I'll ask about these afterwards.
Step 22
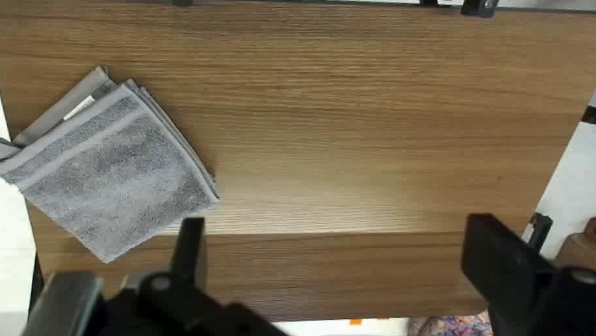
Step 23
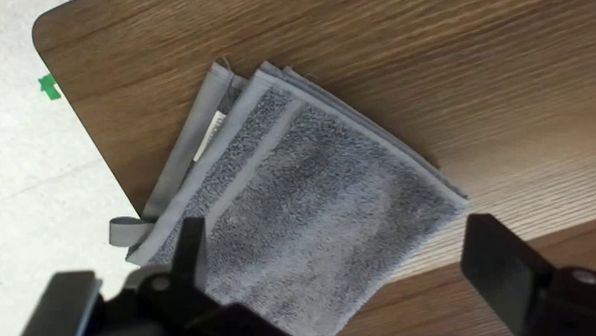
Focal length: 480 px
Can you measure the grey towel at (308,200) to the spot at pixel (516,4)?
6.8 in
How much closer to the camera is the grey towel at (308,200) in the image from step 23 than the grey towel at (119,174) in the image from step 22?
6.5 in
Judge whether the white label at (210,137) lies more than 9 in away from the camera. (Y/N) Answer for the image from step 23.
Y
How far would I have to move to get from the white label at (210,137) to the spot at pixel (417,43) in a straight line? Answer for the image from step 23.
5.7 in
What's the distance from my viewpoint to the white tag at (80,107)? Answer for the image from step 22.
18.3 in
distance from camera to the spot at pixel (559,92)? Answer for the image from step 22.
21.4 in
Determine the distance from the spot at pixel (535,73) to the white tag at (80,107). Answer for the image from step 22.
18.6 in
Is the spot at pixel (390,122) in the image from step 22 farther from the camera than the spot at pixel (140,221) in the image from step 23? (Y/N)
Y
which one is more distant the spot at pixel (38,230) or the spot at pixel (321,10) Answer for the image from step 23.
the spot at pixel (38,230)
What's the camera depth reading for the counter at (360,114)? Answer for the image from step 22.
20.5 in
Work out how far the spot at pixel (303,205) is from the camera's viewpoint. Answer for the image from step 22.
22.6 in
